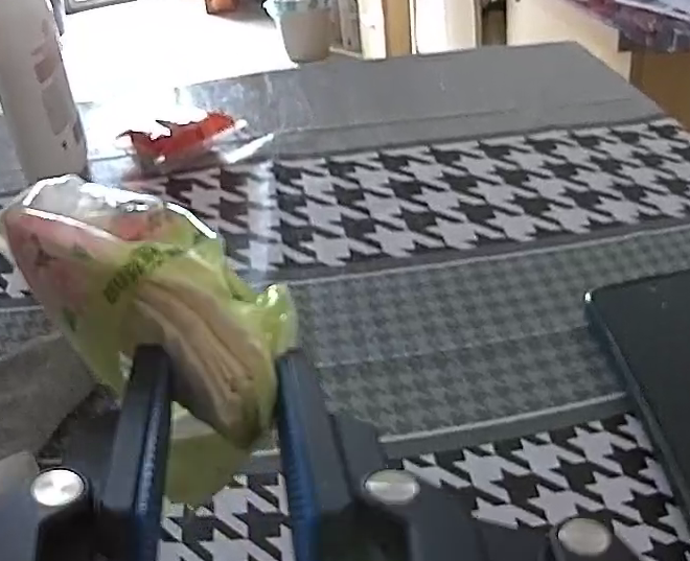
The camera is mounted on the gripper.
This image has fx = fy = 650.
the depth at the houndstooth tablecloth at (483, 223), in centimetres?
36.2 cm.
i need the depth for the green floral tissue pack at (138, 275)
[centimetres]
11.6 cm.
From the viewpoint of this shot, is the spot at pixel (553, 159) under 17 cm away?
No.
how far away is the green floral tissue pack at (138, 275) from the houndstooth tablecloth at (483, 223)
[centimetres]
27.5 cm.
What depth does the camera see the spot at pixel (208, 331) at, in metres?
0.112 m.
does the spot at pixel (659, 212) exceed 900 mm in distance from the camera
No.
